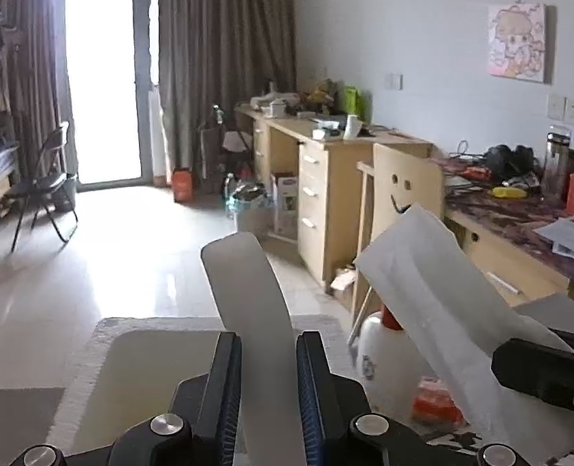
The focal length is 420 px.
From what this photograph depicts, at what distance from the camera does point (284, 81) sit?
3.596 metres

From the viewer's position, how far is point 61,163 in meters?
3.020

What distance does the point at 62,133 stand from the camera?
243.9 cm

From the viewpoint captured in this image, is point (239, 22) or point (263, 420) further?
point (239, 22)

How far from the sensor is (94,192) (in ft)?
11.453

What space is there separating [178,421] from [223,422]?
1.0 centimetres

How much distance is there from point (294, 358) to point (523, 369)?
3.21 inches

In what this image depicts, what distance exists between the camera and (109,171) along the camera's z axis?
3577 mm

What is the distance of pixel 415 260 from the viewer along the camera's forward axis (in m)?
0.157

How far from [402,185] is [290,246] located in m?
1.407

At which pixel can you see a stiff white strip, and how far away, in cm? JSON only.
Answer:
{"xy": [248, 301], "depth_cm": 13.1}

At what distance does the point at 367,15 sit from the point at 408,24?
1.516 ft

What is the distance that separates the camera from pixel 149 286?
2101 millimetres

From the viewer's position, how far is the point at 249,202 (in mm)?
2538

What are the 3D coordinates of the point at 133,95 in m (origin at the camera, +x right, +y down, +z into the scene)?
(-1.358, -1.230, 3.419)

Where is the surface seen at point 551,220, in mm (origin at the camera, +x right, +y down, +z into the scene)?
(712, -34, 966)

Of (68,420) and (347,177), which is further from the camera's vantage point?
(347,177)

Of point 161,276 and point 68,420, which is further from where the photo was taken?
point 161,276
